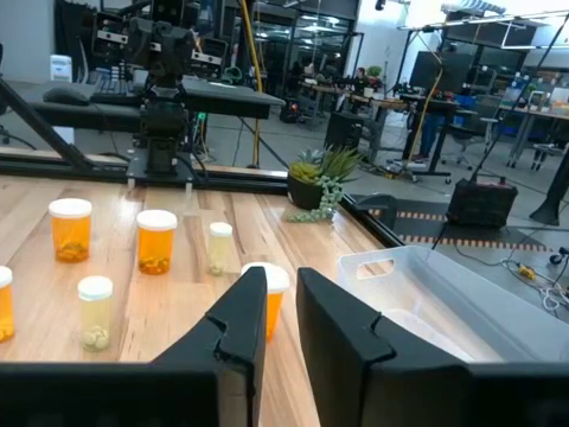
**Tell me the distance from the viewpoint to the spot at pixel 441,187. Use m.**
4.204 m

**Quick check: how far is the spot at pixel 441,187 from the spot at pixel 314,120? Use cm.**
188.8 cm

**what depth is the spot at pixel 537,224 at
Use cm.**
378.5 cm

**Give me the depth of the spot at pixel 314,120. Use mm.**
5223 mm

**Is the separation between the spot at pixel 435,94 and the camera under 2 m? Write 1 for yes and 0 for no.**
0

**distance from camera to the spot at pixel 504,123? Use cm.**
506.2 cm

